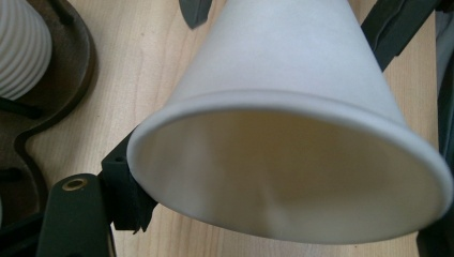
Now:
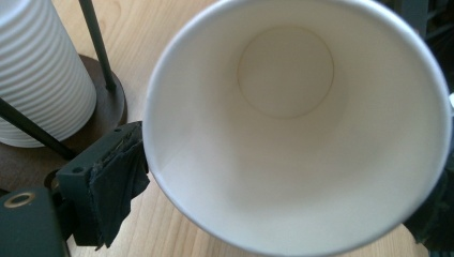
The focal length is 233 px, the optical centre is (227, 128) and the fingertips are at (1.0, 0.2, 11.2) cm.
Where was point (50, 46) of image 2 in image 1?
out of view
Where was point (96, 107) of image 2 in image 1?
[54, 50]
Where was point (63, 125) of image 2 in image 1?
[13, 79]
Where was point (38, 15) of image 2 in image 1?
out of view
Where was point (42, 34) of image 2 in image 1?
out of view
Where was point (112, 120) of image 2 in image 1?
[79, 64]
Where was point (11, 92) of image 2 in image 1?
out of view
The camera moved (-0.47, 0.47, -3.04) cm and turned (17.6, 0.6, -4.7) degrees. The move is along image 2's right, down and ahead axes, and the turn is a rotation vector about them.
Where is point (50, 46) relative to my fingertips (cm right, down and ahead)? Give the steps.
In image 1: out of view, so can't triangulate
Estimated depth ≈ 12.2 cm
Right of the camera = (x − centre x) × depth ÷ focal length = (50 − 227) × 12.2 ÷ 233 = -9.3 cm
Down from the camera = (y − centre y) × depth ÷ focal length = (46 − 128) × 12.2 ÷ 233 = -4.3 cm
From the fingertips = (right, down, depth) − fingertips = (-9.3, -4.3, 12.2) − (1.0, 0.2, 11.2) = (-10.3, -4.5, 1.0) cm
Between the fingers? no
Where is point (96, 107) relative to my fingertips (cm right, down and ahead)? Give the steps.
In image 1: (54, 50)
Lens distortion: small
Corrected for the turn = (54, 50) rotated by (-17.6, -0.6, 4.7) degrees = (65, 111)
Shift in x = 65 − 96 = -31 px
Pixels from centre = 65 − 227 = -162 px
Depth = (focal length × move right − pixels from centre × move ahead) ÷ shift = (233 × (-0.47) − (-162) × (-3.04)) ÷ (-31) = (-109.51 − 492.48) ÷ (-31) = -601.99 ÷ (-31) = 19.4 cm
Right of the camera = (x − centre x) × depth ÷ focal length = (96 − 227) × 19.4 ÷ 233 = -10.9 cm
Down from the camera = (y − centre y) × depth ÷ focal length = (107 − 128) × 19.4 ÷ 233 = -1.7 cm
From the fingertips = (right, down, depth) − fingertips = (-10.9, -1.7, 19.4) − (1.0, 0.2, 11.2) = (-11.9, -1.9, 8.2) cm
Between the fingers? no
